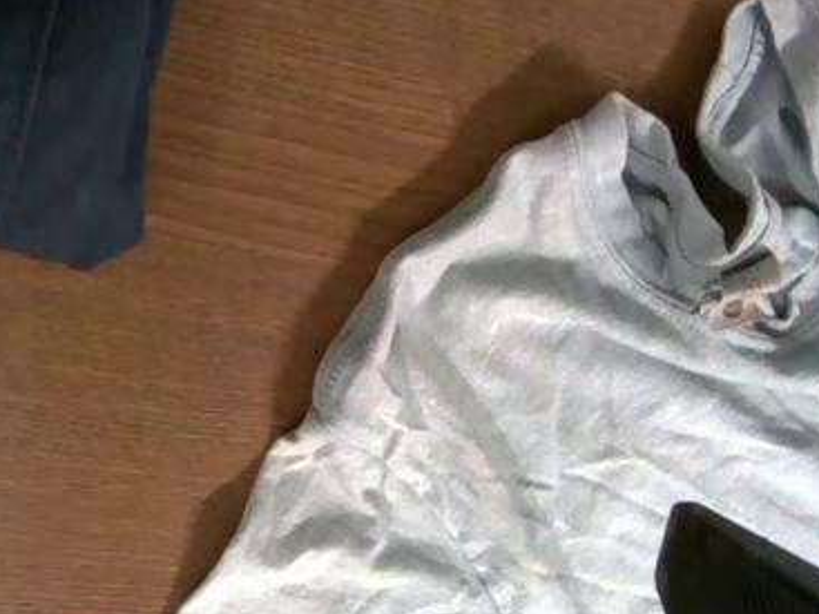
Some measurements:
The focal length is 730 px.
> The shirt at (603, 365) would fall on which page of a book spread, right or left, if the image is printed mirrored? Format: JSON
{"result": "left"}
> If we cropped this photo down to only its right half, would the part of the shirt at (603, 365) still be in it? Format: JSON
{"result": "yes"}
